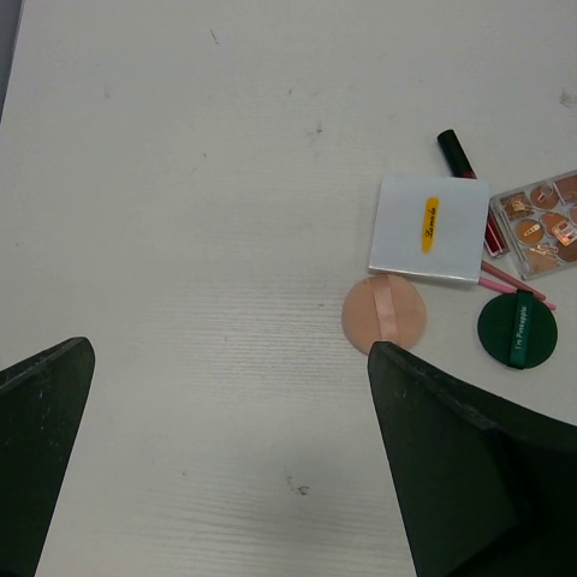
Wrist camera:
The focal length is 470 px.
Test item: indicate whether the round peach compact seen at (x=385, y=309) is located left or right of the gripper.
right
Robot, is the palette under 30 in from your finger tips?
yes
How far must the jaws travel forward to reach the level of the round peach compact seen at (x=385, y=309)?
5 in
